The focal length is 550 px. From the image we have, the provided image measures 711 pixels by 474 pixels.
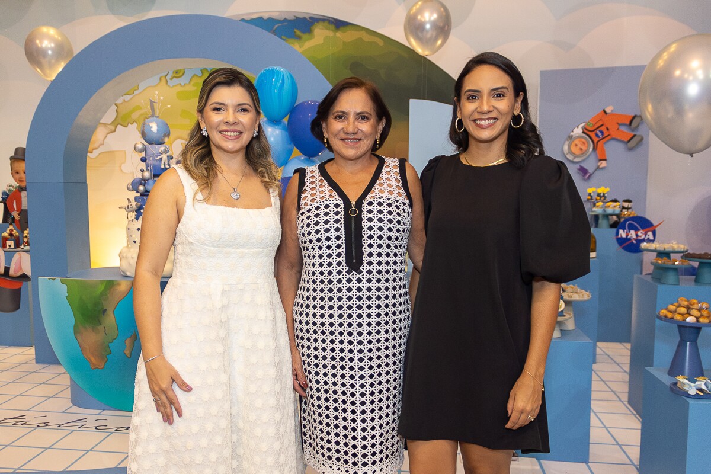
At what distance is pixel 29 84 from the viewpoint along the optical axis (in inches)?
265

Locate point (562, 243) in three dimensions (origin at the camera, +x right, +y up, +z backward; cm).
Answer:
(59, -2, -158)

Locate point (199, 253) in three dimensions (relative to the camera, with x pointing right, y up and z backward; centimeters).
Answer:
(-49, -5, -172)

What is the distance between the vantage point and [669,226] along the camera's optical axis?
19.4 ft

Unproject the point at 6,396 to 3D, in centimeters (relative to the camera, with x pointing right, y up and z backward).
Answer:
(-242, -111, -381)

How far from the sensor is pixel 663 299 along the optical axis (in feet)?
11.5

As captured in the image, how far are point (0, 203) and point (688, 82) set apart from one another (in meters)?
7.11

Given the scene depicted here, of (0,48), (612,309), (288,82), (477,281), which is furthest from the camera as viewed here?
(0,48)

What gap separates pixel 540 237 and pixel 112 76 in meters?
3.02

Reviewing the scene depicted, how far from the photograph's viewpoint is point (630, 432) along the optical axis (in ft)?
10.8

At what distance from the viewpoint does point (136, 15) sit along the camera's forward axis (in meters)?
6.62

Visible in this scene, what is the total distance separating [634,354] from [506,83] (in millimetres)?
2842

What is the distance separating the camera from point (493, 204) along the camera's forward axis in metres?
1.63

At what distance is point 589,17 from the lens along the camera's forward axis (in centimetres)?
589

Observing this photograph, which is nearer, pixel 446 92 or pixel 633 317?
pixel 633 317

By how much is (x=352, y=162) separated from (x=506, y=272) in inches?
25.7

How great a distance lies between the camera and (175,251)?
1791mm

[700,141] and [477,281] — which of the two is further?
[700,141]

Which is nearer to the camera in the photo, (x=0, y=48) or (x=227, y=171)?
(x=227, y=171)

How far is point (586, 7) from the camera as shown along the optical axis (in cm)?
588

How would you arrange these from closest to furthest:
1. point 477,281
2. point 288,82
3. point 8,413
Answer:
point 477,281 → point 288,82 → point 8,413

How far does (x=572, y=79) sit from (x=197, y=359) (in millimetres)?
5368

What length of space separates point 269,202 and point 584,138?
489 centimetres
